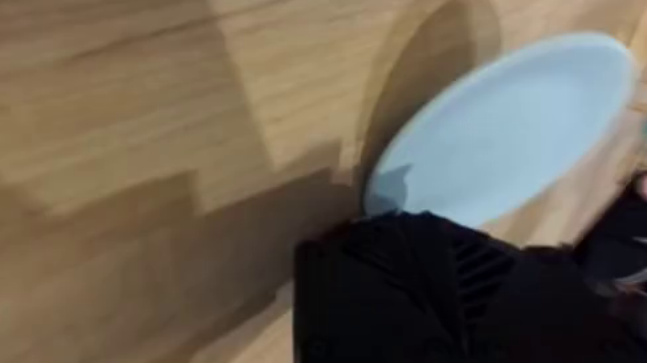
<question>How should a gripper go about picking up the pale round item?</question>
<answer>Grip it gently by the rim and keep it steady so that it doesn't slip.</answer>
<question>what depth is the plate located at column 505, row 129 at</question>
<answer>That's 20.3 cm.</answer>
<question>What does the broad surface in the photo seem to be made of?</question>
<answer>It seems to be made of light wood, or something with a wood-grain finish.</answer>
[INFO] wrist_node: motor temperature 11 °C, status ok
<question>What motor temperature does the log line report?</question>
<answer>The log line reports a motor temperature of 11 °C.</answer>
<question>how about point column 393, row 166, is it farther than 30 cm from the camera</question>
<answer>Nope.</answer>
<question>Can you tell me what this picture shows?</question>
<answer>A blurry, tilted view shows a pale bluish-white oval plate or disc near a wood-grain surface, with black gripper parts at the bottom and shadows across the wood.</answer>
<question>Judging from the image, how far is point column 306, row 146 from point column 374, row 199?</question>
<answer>4.9 cm or so.</answer>
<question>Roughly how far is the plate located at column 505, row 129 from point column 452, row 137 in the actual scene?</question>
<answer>I get 2.5 cm.</answer>
